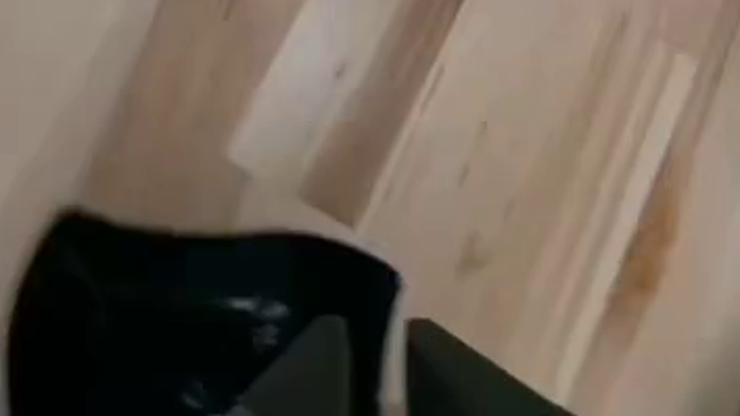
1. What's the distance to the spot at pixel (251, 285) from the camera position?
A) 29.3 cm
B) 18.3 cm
B
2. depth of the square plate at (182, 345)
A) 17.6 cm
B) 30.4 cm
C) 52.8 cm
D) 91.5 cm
A
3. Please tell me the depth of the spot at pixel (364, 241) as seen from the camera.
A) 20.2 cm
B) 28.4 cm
A
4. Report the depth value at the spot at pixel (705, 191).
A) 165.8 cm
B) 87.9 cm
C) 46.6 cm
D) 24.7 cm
D
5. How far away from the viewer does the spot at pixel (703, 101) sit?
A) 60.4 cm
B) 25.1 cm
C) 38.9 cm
B
